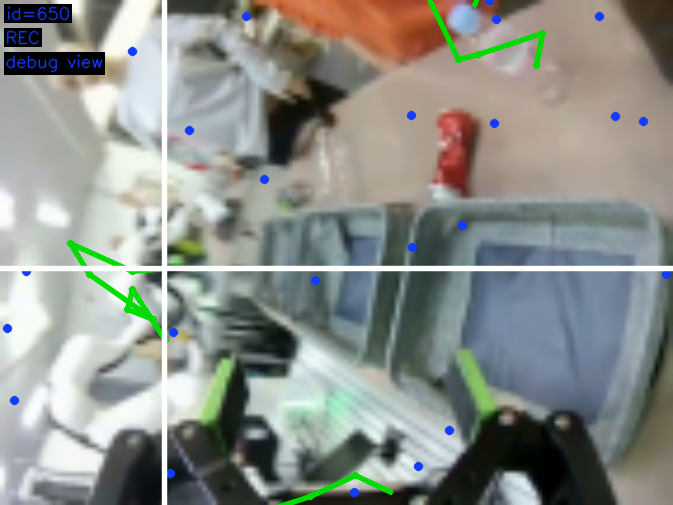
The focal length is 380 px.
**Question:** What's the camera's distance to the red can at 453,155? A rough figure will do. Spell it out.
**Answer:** Nineteen inches

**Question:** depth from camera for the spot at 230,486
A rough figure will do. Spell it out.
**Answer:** Three inches

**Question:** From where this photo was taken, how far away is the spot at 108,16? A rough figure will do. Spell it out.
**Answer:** One hundred twenty-seven inches

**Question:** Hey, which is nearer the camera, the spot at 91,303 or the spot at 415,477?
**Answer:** The spot at 415,477

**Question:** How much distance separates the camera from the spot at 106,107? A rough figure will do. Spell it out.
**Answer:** One hundred fifty-nine inches

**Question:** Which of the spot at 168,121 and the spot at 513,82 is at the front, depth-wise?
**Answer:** The spot at 513,82

